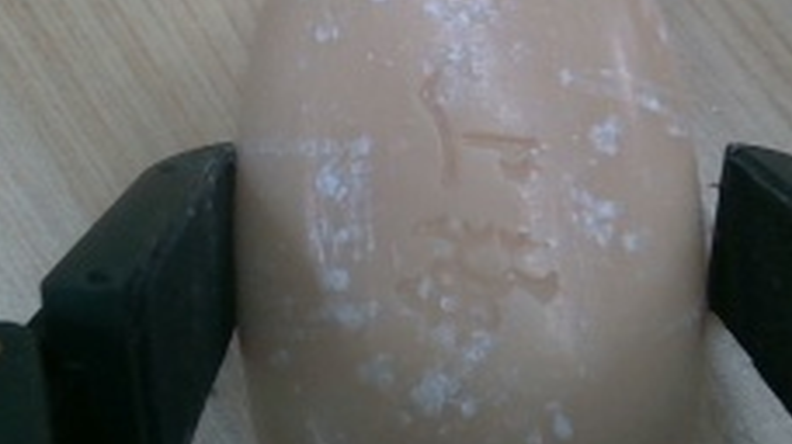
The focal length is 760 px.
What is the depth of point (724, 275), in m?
0.089
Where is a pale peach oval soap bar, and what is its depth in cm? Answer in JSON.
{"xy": [467, 202], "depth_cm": 7.3}
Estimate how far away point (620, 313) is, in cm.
7.3
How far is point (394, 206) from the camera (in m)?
0.074
